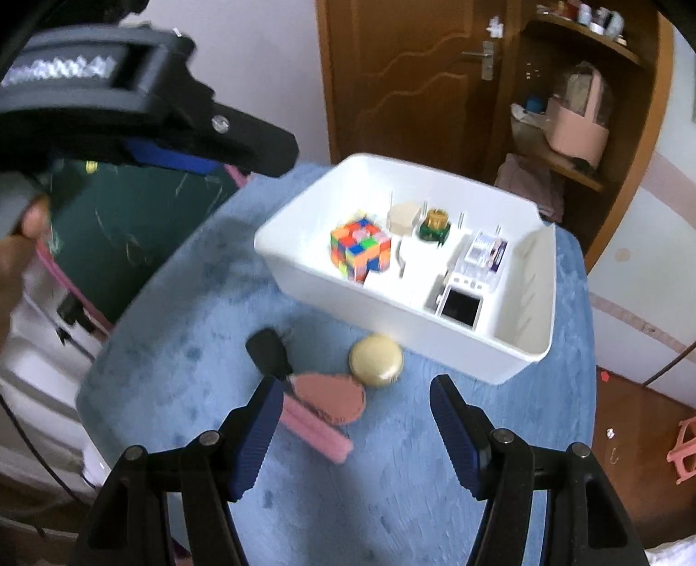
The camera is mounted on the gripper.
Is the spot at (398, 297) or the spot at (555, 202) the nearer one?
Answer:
spot at (398, 297)
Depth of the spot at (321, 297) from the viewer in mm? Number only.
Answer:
290
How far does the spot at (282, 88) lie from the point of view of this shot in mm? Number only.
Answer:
968
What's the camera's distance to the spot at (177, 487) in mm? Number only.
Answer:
53
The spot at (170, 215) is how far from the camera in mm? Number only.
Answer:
530
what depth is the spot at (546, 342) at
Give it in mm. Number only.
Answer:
188
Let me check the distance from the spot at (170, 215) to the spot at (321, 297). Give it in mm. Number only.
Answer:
473
